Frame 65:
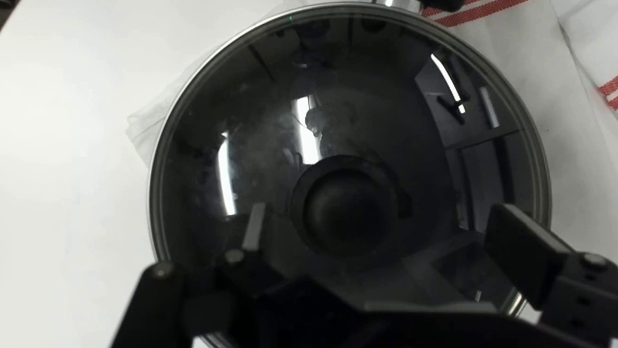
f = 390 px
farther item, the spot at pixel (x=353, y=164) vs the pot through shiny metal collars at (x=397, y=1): the pot through shiny metal collars at (x=397, y=1)
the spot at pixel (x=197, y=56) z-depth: 36.3 cm
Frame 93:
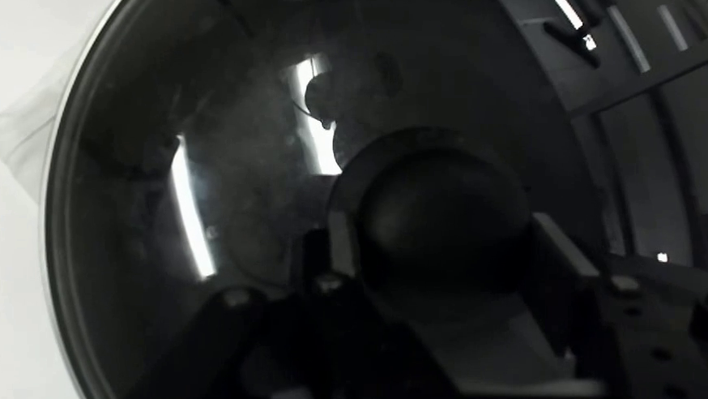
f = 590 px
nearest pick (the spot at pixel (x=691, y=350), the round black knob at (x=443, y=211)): the spot at pixel (x=691, y=350)
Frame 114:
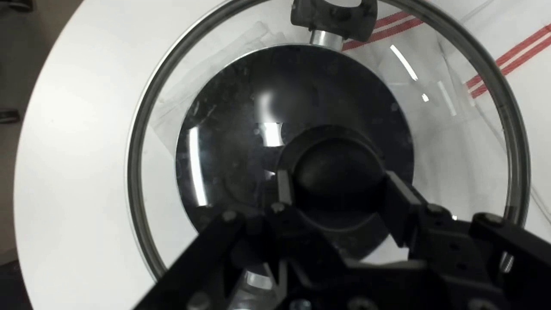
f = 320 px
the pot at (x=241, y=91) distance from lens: 21.5 cm
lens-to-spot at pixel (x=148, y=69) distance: 42.7 cm
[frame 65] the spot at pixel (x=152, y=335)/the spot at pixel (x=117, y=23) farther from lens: the spot at pixel (x=117, y=23)
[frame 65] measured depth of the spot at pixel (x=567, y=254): 12.3 cm
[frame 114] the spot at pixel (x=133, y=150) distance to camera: 21.0 cm
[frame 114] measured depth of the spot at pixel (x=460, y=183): 43.3 cm
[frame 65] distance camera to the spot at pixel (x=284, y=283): 9.8 cm
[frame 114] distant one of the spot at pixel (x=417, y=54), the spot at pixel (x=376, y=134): the spot at pixel (x=417, y=54)
